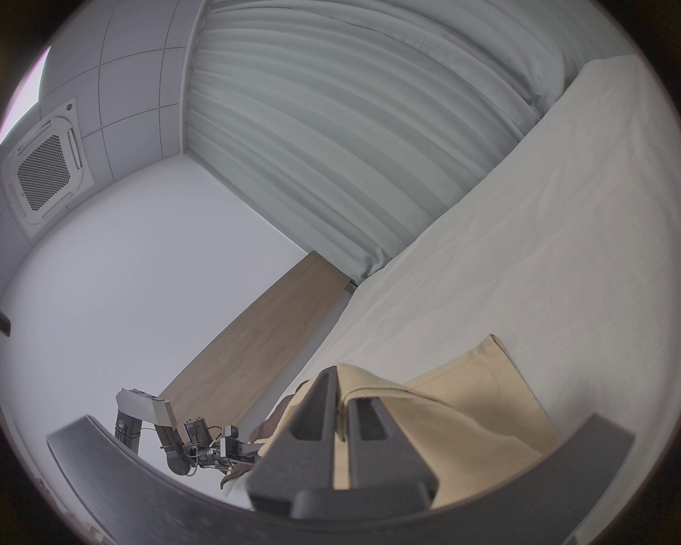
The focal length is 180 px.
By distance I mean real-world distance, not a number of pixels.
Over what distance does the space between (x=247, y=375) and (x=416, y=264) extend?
991 mm

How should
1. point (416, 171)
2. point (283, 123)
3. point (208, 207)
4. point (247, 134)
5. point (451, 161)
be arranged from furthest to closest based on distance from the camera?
point (208, 207) → point (247, 134) → point (283, 123) → point (416, 171) → point (451, 161)

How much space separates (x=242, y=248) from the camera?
1.292 m

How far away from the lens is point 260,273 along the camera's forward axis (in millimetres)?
1256

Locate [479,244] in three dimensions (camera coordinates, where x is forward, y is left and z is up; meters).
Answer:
(0.373, -0.332, 0.069)

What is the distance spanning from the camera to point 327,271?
141.0cm

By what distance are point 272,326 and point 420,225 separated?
40.74 inches

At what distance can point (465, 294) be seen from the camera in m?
0.304

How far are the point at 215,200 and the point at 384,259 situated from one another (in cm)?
152.7

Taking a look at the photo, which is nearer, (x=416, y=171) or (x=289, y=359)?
(x=416, y=171)

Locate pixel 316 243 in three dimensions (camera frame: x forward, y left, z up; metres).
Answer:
(1.367, 0.173, 0.226)

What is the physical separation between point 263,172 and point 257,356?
1273 millimetres

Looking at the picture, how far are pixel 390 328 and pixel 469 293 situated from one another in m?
0.237

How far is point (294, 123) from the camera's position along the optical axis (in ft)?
2.975

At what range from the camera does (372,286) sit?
104.3 centimetres

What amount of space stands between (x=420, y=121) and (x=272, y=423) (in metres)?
1.300

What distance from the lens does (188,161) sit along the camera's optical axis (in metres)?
1.488

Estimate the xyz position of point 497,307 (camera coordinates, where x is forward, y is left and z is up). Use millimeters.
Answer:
(214, -229, -49)

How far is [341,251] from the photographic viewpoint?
1.321 meters

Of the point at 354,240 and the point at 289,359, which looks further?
the point at 354,240

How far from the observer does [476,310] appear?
0.826ft

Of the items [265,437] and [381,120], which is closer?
[265,437]

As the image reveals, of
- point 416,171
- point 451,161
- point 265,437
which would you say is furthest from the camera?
point 416,171
